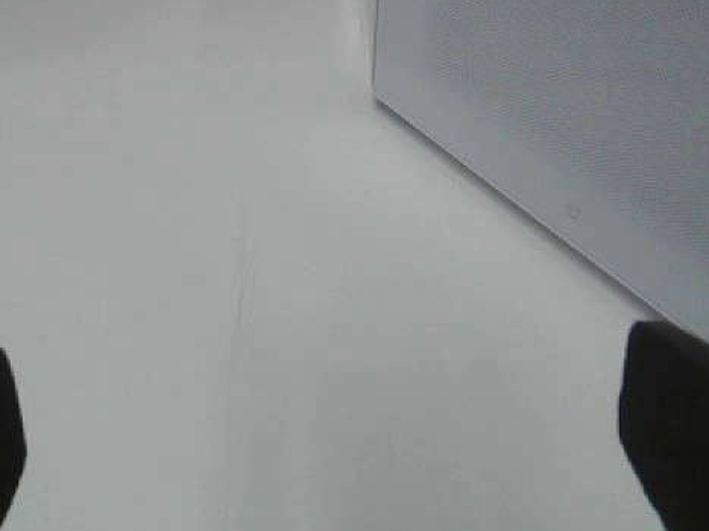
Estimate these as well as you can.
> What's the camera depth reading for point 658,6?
13.2 inches
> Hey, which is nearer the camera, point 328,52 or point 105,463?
Point 105,463
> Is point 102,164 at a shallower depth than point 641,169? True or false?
False
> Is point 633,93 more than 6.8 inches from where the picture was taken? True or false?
True
